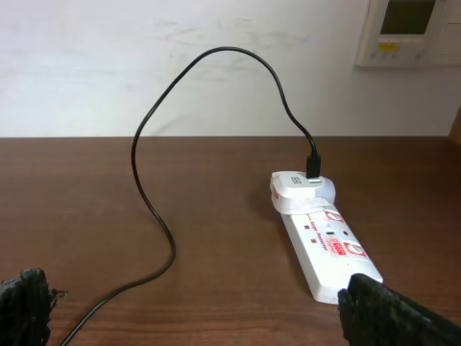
If this image were spun half a turn, would the gripper appear left of the white adapter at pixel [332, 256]? Answer: No
In an image editor, if I drag the white adapter horizontally until it overlaps the gripper, which direction, left or right, do I drag? Answer: Left
